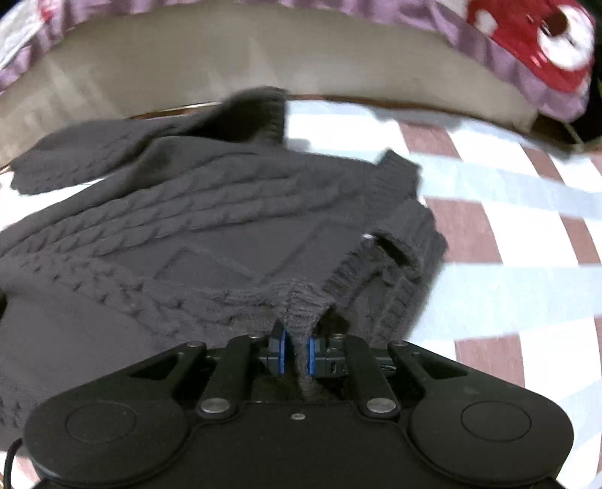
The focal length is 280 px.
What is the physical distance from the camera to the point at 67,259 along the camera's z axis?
0.210m

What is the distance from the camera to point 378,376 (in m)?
0.070

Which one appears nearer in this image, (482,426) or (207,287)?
(482,426)

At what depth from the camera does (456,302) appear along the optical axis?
0.192 metres

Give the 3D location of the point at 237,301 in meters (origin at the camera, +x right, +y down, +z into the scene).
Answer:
(-0.037, 0.023, 0.170)

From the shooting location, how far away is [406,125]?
11.54 inches

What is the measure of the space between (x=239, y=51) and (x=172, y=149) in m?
0.151

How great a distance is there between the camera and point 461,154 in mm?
270

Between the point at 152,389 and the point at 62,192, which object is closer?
the point at 152,389

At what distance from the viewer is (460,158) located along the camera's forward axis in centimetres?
26.7

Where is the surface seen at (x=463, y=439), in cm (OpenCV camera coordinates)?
(3.4, 3.6, 4.1)

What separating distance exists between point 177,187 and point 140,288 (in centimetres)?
10.9

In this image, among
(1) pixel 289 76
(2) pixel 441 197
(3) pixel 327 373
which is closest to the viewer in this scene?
(3) pixel 327 373

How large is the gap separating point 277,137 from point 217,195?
8.3 cm

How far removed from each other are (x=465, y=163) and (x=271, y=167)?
0.217m

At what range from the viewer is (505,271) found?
202 mm

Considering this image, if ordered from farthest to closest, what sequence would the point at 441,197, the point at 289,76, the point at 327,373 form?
1. the point at 289,76
2. the point at 441,197
3. the point at 327,373

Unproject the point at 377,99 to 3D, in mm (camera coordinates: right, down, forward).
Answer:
(103, -216, 312)

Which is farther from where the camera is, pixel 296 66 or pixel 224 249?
pixel 296 66

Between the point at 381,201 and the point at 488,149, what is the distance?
201 mm

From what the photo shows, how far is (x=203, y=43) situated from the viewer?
0.247 metres

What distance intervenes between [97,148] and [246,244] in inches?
11.27

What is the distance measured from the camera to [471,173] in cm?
25.6
